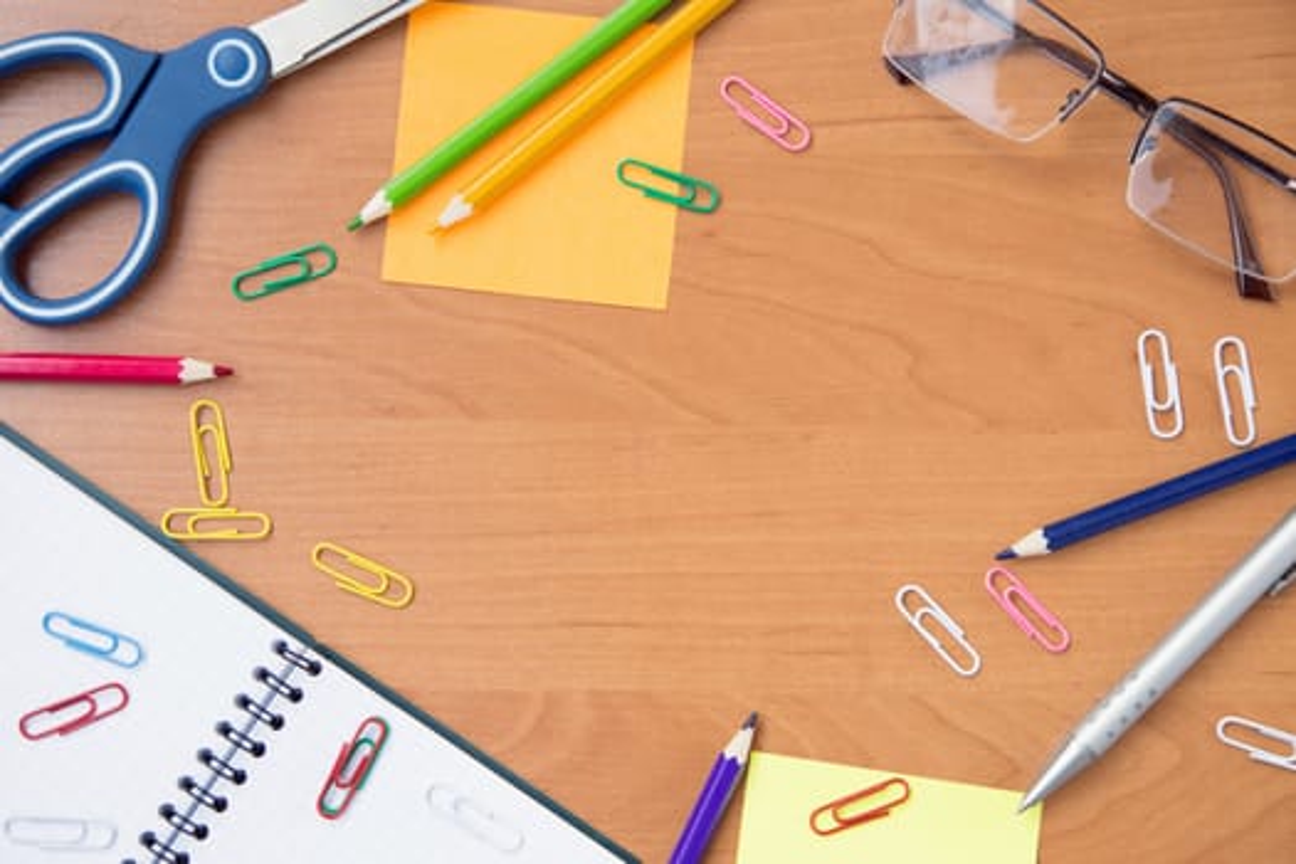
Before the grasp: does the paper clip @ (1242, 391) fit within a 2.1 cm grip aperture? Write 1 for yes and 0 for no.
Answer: 1
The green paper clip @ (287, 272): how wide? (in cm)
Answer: roughly 0.9 cm
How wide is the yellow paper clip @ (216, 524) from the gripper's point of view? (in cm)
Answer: Just about 0.8 cm.
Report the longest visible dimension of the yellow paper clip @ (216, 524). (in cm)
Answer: Maybe 2.7 cm.
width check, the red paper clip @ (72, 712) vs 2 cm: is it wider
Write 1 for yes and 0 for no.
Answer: 0
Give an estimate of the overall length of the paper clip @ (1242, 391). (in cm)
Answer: My estimate is 2.7 cm.
